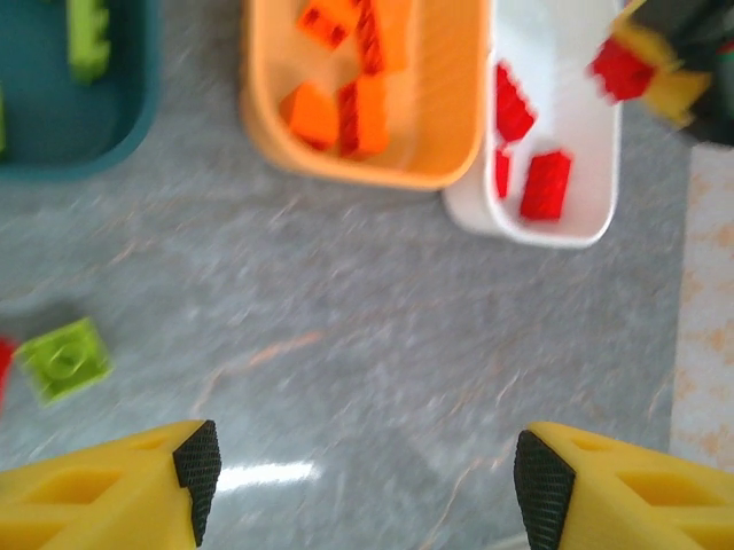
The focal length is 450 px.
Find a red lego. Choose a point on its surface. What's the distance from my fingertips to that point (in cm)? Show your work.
Where the fingertips would meet: at (367, 442), depth ≈ 9.4 cm
Red lego: at (548, 172), depth ≈ 40.9 cm
Ahead = object depth - fingertip depth = 40.9 - 9.4 = 31.5 cm
Right of the fingertips ≈ 17.0 cm
Down from the fingertips ≈ -12.9 cm
Straight-line distance = sqrt(ahead^2 + right^2 + down^2) = sqrt(31.5^2 + 17.0^2 + (-12.9)^2) = 38.0 cm
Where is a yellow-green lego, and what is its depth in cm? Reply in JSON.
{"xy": [87, 52], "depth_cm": 21.9}
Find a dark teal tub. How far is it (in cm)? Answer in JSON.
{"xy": [70, 131], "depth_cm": 24.1}
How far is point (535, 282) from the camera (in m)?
0.44
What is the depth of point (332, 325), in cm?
33.0
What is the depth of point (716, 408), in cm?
58.9
